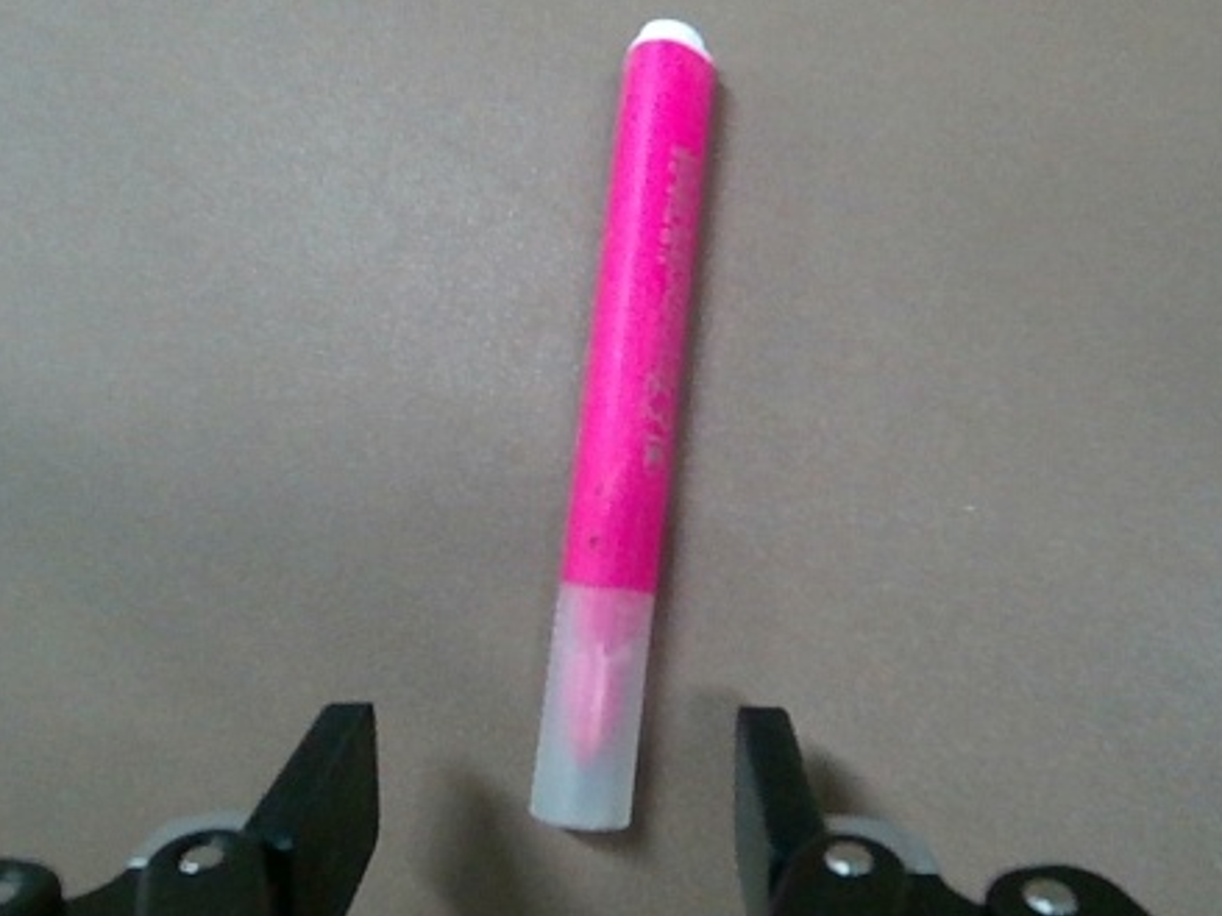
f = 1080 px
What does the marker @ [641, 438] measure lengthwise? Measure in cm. approximately 13.3 cm
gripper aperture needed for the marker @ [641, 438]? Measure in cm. approximately 1.6 cm
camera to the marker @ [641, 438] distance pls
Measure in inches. approximately 6.8 in
